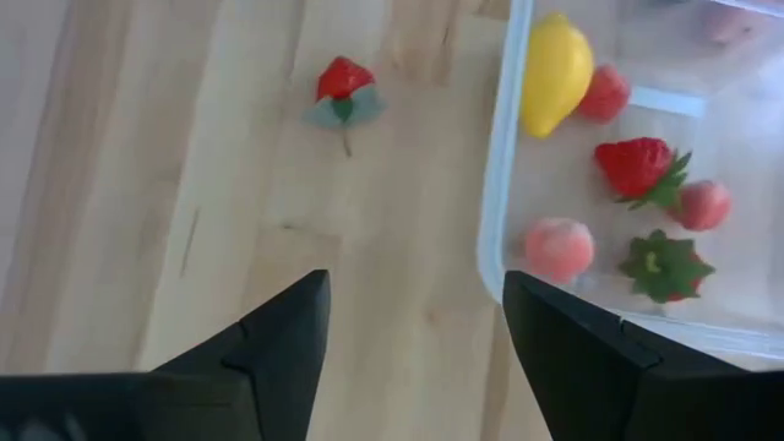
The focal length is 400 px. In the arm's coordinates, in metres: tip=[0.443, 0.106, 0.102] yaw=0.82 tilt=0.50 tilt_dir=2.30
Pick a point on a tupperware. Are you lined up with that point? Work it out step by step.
Tupperware: pixel (637, 184)
Where the gripper would land: (400, 282)
Offset right in the image ≈ 0.126 m
Offset up in the image ≈ 0.052 m
Image right, in the arm's axes = (cos(yaw), sin(yaw)) = (cos(0.82), sin(0.82)) = (0.682, 0.731)
Image up, in the arm's axes = (-sin(yaw), cos(yaw)) = (-0.731, 0.682)
Move = offset right × image right + offset up × image up = 0.126 × (0.682, 0.731) + 0.052 × (-0.731, 0.682) = (0.048, 0.128) m
Goal = tip + move = (0.443, 0.106) + (0.048, 0.128) = (0.491, 0.234) m
Distance to move = √(0.048² + 0.128²) = 0.137 m
Lined up (within 0.02 m)? 0.137 ≥ 0.02, so no
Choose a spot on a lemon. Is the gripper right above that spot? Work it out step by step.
Lemon: pixel (554, 74)
Where the gripper would land: (400, 282)
Offset right in the image ≈ 0.074 m
Offset up in the image ≈ 0.101 m
Image right, in the arm's axes = (cos(yaw), sin(yaw)) = (cos(0.82), sin(0.82)) = (0.682, 0.731)
Image up, in the arm's axes = (-sin(yaw), cos(yaw)) = (-0.731, 0.682)
Move = offset right × image right + offset up × image up = 0.074 × (0.682, 0.731) + 0.101 × (-0.731, 0.682) = (-0.023, 0.123) m
Goal = tip + move = (0.443, 0.106) + (-0.023, 0.123) = (0.420, 0.229) m
Distance to move = √((-0.023)² + 0.123²) = 0.125 m
Lined up (within 0.02 m)? 0.125 ≥ 0.02, so no
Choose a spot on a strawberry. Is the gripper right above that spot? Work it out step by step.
Strawberry: pixel (341, 86)
Where the gripper would land: (400, 282)
Offset right in the image ≈ -0.031 m
Offset up in the image ≈ 0.097 m
Image right, in the arm's axes = (cos(yaw), sin(yaw)) = (cos(0.82), sin(0.82)) = (0.682, 0.731)
Image up, in the arm's axes = (-sin(yaw), cos(yaw)) = (-0.731, 0.682)
Move = offset right × image right + offset up × image up = -0.031 × (0.682, 0.731) + 0.097 × (-0.731, 0.682) = (-0.092, 0.043) m
Goal = tip + move = (0.443, 0.106) + (-0.092, 0.043) = (0.351, 0.149) m
Distance to move = √((-0.092)² + 0.043²) = 0.102 m
Lined up (within 0.02 m)? 0.102 ≥ 0.02, so no
